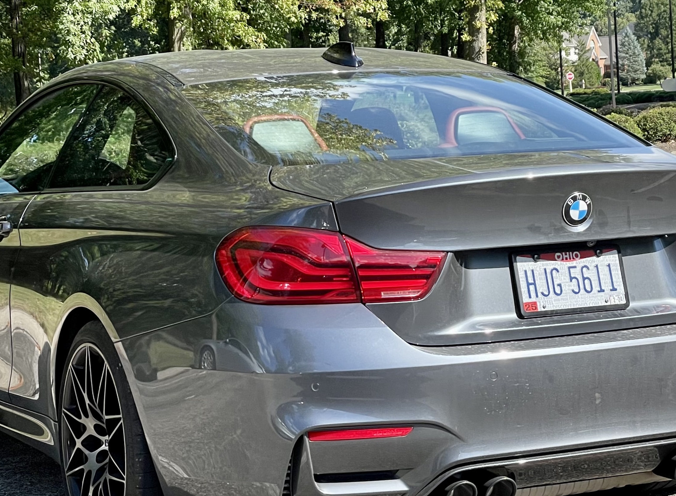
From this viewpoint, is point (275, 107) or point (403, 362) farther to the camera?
point (275, 107)

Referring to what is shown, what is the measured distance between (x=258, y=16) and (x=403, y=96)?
28692 millimetres

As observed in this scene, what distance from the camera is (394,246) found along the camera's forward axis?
3144mm

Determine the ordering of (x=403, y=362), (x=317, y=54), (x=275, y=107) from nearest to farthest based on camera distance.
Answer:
(x=403, y=362), (x=275, y=107), (x=317, y=54)

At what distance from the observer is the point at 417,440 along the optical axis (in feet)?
10.3

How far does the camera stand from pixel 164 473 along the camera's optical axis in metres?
3.47

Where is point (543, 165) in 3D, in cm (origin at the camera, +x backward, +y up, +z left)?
(-338, 23, -56)

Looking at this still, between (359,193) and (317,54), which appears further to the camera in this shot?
(317,54)

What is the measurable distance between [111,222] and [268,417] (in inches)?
40.5

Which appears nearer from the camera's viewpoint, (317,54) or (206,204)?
(206,204)

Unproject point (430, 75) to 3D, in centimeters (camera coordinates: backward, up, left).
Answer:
(-446, 62, -34)

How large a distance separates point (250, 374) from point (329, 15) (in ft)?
105

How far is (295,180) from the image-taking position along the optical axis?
3.38 m

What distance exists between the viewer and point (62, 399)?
13.1 ft

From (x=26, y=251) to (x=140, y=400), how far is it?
3.36ft

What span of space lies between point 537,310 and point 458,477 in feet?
1.60

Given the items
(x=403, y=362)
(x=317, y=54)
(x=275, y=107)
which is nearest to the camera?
(x=403, y=362)

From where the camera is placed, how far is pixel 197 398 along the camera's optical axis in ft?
10.8

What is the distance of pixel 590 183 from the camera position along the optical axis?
130 inches

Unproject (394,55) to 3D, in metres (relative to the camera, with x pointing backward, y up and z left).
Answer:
(-4.87, 0.76, -0.22)

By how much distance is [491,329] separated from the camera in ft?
10.5

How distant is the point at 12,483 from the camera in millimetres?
4901

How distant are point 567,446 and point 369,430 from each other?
0.56 meters
